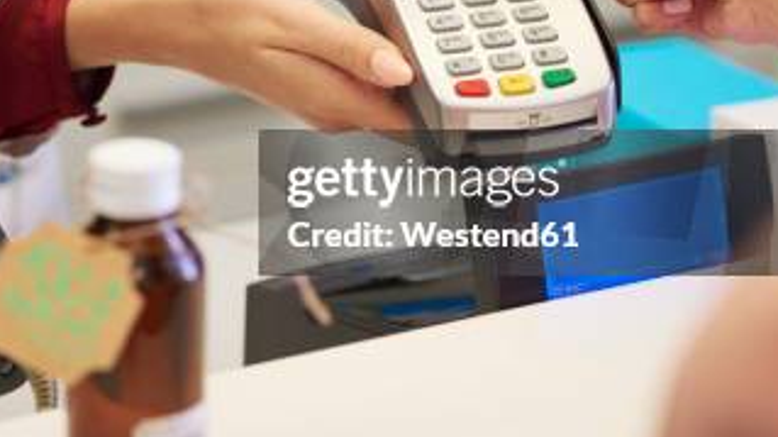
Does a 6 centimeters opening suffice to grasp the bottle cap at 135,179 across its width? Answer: yes
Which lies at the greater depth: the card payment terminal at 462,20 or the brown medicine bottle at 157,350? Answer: It would be the card payment terminal.
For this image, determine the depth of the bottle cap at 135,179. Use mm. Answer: 977 millimeters or so.
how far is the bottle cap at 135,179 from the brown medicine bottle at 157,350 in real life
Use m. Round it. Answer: 0.06 meters or so.
